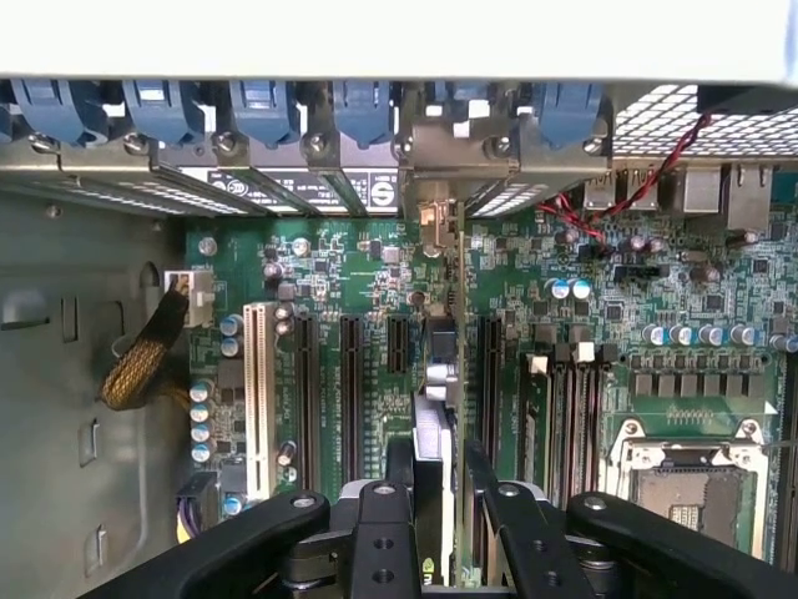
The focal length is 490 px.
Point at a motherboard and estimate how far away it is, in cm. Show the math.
Location: (625, 374)
Edges: (192, 378), (786, 378)
Size in pixels = 786 - 192 = 594 px
Actual size: about 27.3 cm
Depth = focal length * actual size / size in pixels = 490 * 27.3 / 594 = 22.5 cm
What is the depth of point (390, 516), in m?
0.094
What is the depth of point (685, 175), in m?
0.189
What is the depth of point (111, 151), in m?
0.108
